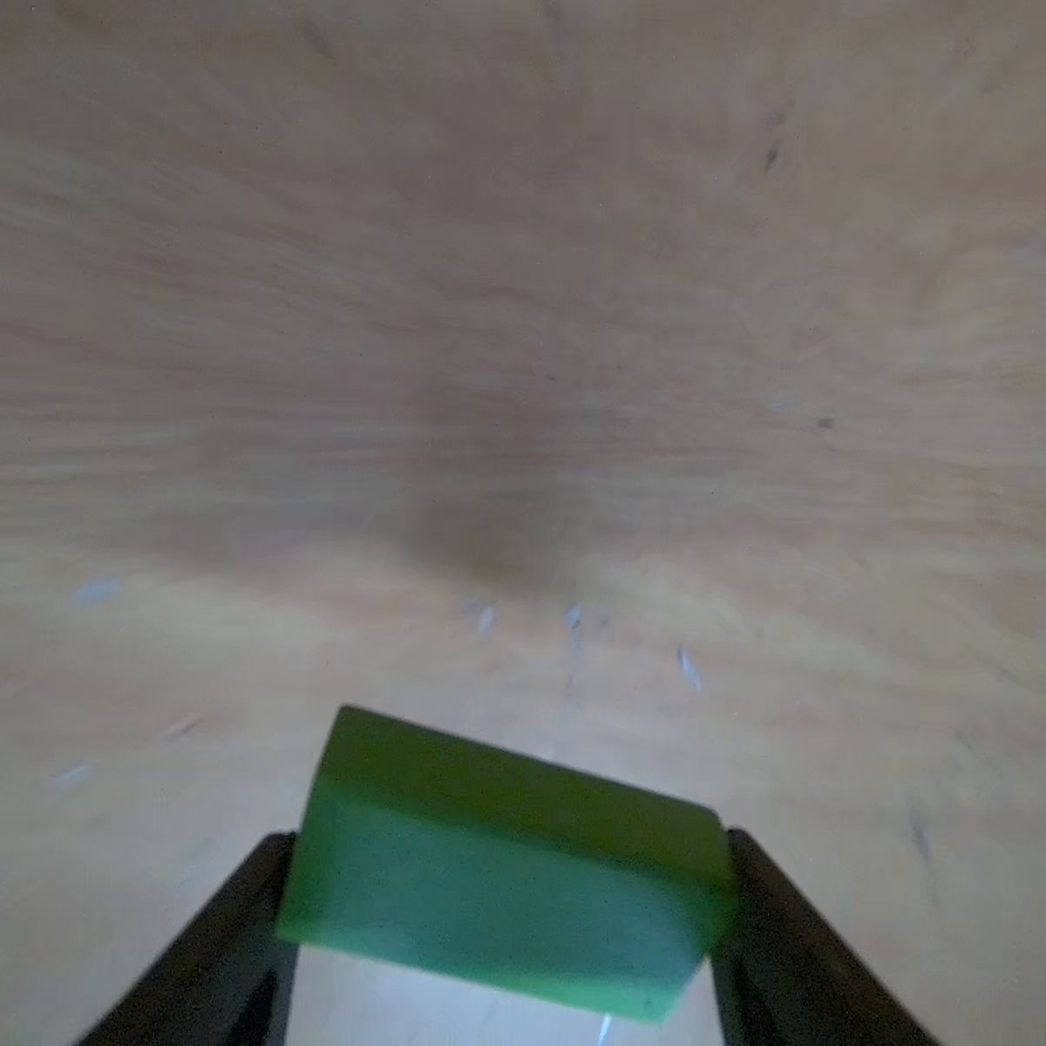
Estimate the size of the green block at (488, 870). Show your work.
Physical size ≈ 5.8 cm
Edges: (304, 818), (720, 936)
Size in pixels = √((720 − 304)² + (936 − 818)²) = 432 px
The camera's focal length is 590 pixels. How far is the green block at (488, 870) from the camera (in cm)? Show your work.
Depth = focal length × physical size / size in pixels = 590 × 5.8 / 432 = 7.9 cm
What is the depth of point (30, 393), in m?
0.121
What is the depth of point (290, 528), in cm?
12.9
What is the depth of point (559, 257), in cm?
12.7
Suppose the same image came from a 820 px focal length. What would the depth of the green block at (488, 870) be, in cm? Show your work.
Depth = focal length × physical size / size in pixels = 820 × 5.8 / 432 = 11.0 cm
